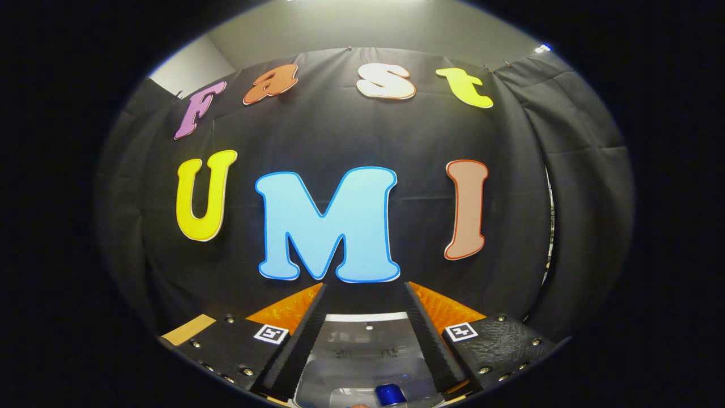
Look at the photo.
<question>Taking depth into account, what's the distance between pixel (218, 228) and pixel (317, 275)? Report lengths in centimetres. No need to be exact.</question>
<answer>A straight line from pixel (218, 228) to pixel (317, 275) would be 30 centimetres long.</answer>
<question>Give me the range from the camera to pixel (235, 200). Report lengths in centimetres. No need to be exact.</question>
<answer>The distance from the camera to pixel (235, 200) is 39 centimetres.</answer>
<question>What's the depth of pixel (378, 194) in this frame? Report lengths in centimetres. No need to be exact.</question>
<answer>From the viewpoint of this photo, pixel (378, 194) is 39 centimetres away.</answer>
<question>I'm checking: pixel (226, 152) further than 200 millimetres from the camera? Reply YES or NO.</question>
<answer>YES</answer>
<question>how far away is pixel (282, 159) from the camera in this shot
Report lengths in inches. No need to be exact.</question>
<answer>Pixel (282, 159) is at a depth of 16 inches.</answer>
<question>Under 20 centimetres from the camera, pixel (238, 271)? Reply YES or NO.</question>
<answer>NO</answer>
